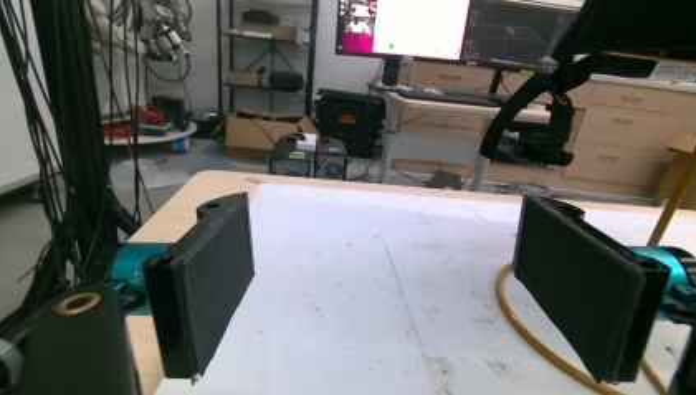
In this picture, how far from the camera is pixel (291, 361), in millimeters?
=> About 191 millimeters.
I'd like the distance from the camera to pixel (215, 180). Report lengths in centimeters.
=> The camera is 46.2 centimeters from pixel (215, 180).
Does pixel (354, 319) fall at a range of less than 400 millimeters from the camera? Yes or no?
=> yes
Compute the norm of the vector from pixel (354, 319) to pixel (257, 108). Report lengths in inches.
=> About 121.7 inches, straight-line.
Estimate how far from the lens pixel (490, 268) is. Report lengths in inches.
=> 11.9 inches or so.
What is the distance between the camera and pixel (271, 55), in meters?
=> Maybe 3.042 meters.
